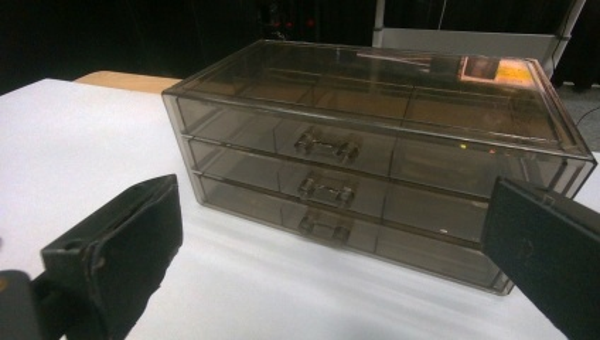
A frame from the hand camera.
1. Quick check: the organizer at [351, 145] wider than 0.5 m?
no
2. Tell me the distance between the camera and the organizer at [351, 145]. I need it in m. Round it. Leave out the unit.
0.17
